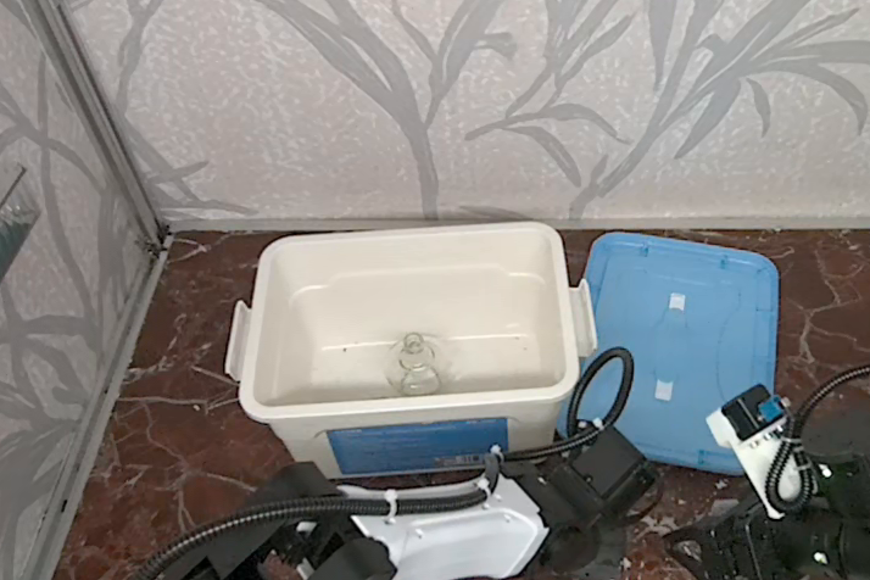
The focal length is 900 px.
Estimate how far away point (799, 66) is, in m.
1.099
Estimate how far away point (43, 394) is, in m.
1.025
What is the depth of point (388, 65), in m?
1.087
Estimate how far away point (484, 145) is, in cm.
118.2
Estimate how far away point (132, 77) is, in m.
1.090
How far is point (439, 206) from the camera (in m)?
1.262
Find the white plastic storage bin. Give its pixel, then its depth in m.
(360, 350), 1.098 m
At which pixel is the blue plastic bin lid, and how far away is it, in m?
(604, 396), 1.051 m
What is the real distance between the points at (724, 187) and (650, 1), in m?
0.313
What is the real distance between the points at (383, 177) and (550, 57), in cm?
29.2
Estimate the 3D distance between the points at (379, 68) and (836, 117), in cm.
58.4
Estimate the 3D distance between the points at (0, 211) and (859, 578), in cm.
72.4
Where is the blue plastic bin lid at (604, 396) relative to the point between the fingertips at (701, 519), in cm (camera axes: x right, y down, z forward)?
-6.0, -7.3, 29.5
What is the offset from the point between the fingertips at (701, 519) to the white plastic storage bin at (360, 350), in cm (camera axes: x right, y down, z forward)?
-35.6, -12.5, 34.2
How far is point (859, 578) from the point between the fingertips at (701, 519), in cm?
16.7
